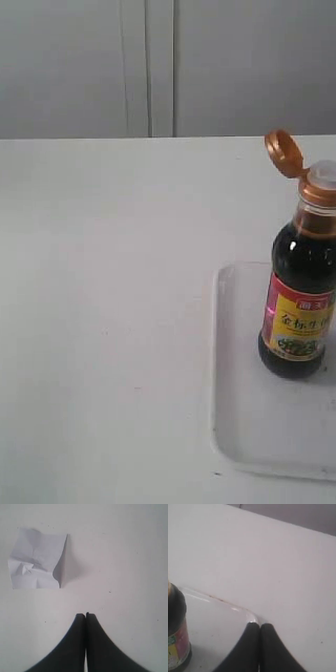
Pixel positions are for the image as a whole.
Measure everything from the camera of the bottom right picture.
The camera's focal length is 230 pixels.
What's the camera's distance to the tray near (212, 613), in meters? It's about 0.450m away.
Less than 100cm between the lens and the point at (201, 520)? Yes
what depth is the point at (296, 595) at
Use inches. Around 19.9in.
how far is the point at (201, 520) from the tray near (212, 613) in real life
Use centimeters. They're about 30.0cm apart.
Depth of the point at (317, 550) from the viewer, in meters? It's 0.612m away.
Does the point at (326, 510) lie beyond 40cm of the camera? Yes
